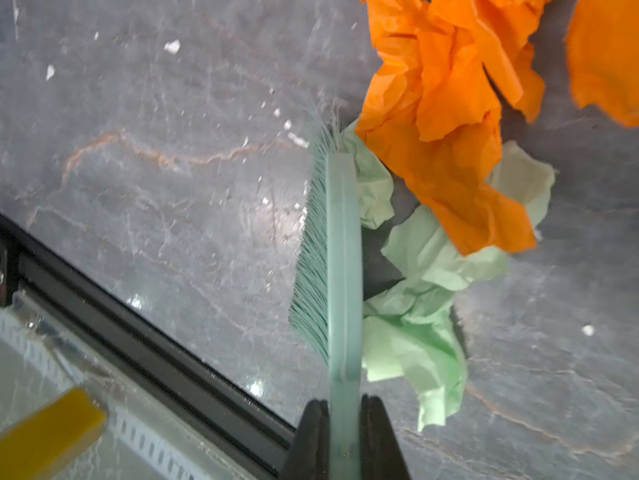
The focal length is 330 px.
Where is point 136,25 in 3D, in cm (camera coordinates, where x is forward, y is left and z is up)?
(21.3, 11.4, 12.7)

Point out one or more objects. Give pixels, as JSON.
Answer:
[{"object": "green brush", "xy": [344, 247]}]

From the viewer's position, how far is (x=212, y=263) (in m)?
0.236

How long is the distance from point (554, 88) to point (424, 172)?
6.4 centimetres

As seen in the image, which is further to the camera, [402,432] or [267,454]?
[267,454]

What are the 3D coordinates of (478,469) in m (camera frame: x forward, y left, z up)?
(0.193, -0.093, -0.124)

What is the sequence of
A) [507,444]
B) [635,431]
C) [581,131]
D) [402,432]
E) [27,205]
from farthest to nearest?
[27,205] > [402,432] > [507,444] > [635,431] > [581,131]

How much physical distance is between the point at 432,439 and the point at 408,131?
0.550 ft

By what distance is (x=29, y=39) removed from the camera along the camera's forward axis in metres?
0.254

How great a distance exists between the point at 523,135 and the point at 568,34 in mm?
39

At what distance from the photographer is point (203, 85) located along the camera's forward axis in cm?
20.4

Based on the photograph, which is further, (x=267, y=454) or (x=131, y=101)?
(x=267, y=454)

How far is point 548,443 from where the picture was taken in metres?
0.173

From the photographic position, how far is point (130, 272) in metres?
0.271

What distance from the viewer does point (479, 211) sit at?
0.432ft

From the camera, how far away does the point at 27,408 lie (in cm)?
38.6

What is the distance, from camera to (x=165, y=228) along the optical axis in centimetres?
24.6

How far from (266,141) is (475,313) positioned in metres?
0.147
